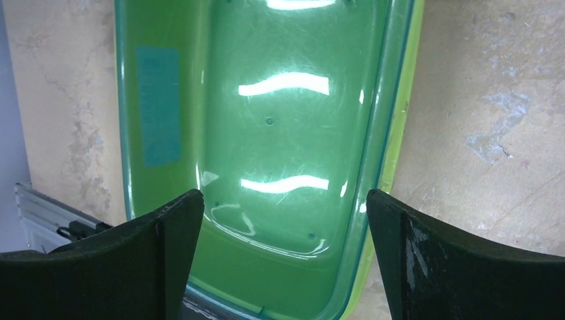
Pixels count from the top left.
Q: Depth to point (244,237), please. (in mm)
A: 361
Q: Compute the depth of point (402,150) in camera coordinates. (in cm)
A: 26.9
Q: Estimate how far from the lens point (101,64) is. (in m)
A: 0.421
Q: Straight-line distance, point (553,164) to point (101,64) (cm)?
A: 54.1
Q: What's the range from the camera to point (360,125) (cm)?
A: 27.4
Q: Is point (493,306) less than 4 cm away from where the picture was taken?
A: No
